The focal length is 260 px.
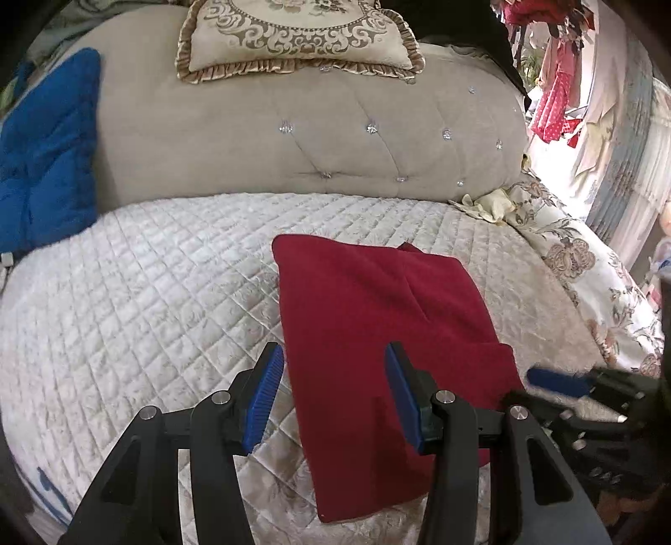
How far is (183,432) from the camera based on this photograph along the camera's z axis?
2.40 inches

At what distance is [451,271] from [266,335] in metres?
0.198

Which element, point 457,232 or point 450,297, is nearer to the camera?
point 450,297

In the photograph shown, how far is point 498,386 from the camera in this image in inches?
6.00

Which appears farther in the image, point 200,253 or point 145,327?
point 200,253

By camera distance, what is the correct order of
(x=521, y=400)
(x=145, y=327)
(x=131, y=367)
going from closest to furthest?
(x=521, y=400) → (x=131, y=367) → (x=145, y=327)

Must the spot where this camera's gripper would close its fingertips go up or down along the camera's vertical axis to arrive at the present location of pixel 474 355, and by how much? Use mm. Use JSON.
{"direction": "down", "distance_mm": 25}

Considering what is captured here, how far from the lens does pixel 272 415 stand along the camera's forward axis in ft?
0.606

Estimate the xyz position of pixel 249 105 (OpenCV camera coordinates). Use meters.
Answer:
(-0.153, -0.313, 0.365)

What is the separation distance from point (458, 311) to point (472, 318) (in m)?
0.015

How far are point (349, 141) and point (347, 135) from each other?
1.3 cm

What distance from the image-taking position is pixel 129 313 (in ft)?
0.757

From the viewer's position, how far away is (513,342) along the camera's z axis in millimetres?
259

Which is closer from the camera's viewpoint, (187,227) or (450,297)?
(450,297)

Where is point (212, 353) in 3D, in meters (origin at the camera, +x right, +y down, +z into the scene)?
(-0.116, 0.068, 0.219)

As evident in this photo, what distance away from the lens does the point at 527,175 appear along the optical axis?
0.574 metres

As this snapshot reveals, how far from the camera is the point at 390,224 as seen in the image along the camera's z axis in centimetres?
41.4

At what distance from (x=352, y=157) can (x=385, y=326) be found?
0.355 m

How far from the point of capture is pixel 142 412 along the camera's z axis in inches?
2.39

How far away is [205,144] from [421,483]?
0.558 meters

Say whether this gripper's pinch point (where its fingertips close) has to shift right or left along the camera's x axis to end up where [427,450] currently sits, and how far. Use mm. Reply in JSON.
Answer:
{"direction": "right", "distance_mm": 29}

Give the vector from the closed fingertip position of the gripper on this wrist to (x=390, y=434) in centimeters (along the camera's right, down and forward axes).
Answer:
(3.5, 6.2, 0.9)

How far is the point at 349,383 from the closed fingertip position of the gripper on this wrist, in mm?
47

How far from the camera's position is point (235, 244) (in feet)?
1.098

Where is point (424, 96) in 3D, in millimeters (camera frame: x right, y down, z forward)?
(171, -357, 384)

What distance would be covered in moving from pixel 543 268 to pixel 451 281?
0.379m

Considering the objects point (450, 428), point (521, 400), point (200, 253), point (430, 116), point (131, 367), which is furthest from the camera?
point (430, 116)
